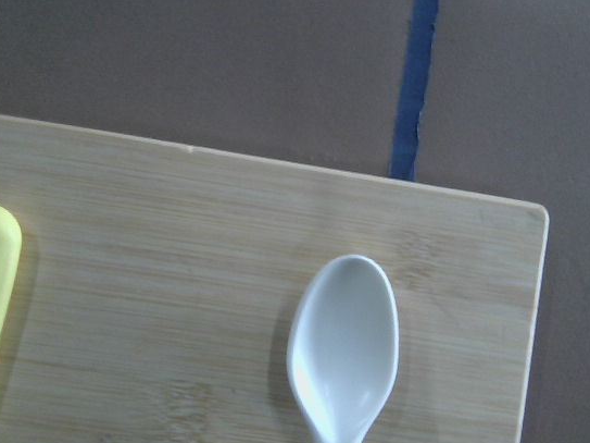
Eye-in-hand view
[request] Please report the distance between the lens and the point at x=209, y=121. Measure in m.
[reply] Around 0.176 m
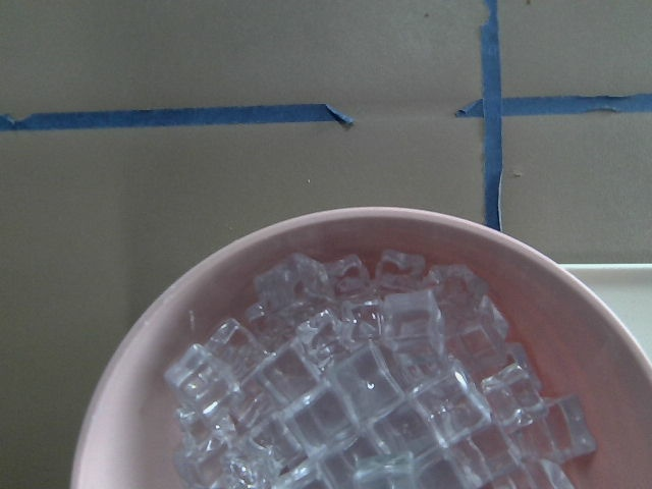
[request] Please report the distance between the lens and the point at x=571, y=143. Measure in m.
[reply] Around 0.256 m
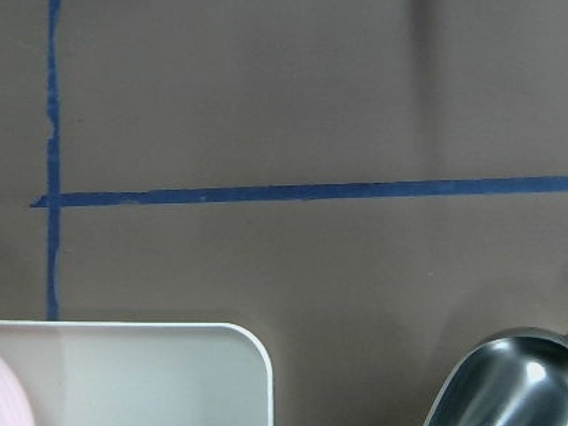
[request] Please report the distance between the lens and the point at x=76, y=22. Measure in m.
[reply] Around 0.474 m
